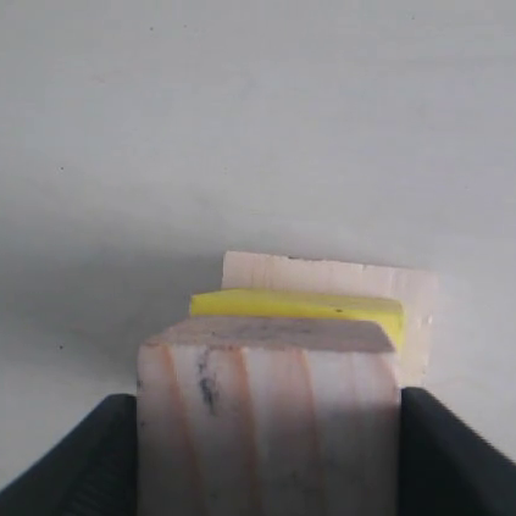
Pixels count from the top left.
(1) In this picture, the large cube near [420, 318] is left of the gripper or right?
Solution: right
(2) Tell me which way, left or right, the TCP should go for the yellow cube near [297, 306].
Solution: right
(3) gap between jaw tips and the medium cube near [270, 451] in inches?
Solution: 0.4 in
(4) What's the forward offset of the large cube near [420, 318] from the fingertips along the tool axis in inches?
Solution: 3.7 in
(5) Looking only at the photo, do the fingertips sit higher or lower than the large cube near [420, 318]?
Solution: lower
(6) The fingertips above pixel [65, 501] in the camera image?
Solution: yes
